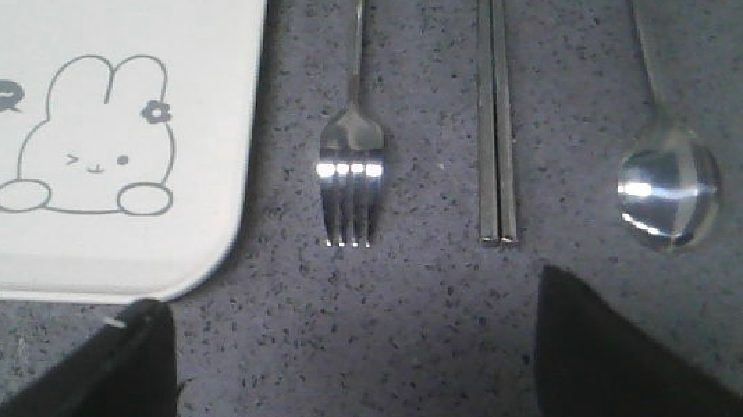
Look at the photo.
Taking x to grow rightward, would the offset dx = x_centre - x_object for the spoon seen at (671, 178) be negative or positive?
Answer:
negative
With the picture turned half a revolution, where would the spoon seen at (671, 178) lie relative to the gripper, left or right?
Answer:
left
